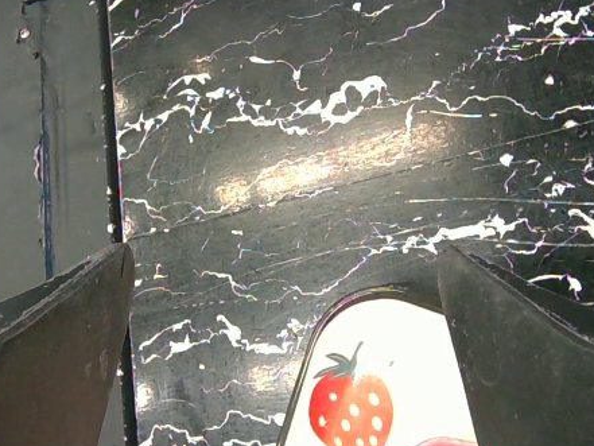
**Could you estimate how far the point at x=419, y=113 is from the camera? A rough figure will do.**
~31 centimeters

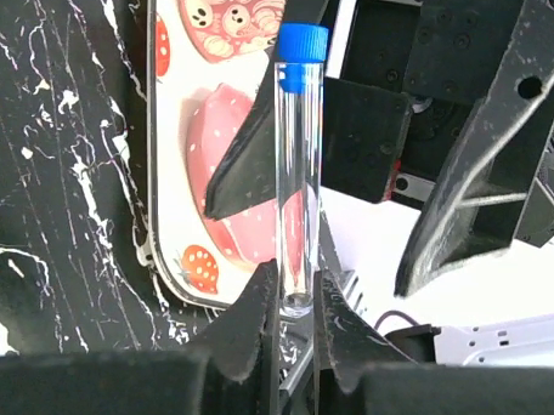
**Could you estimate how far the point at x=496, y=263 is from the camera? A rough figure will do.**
~74 centimeters

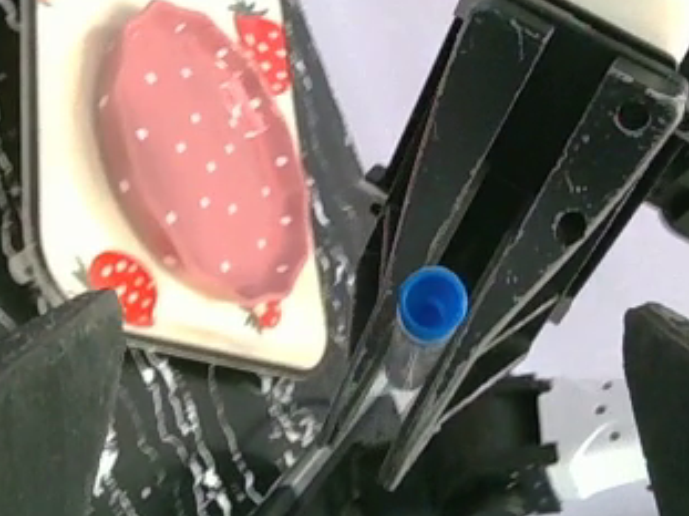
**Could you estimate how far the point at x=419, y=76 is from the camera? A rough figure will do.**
~83 centimeters

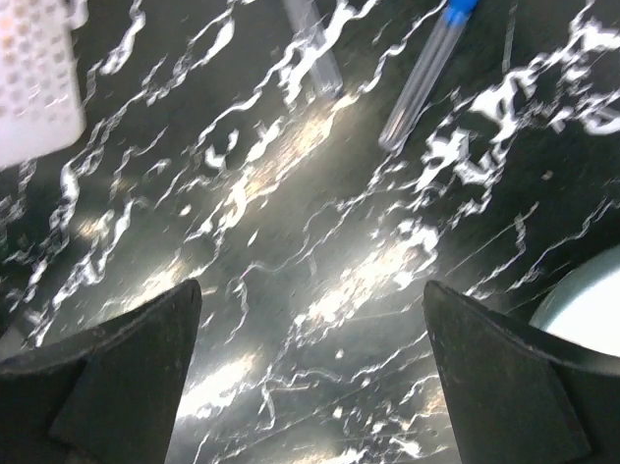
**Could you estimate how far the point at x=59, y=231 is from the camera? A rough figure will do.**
~35 centimeters

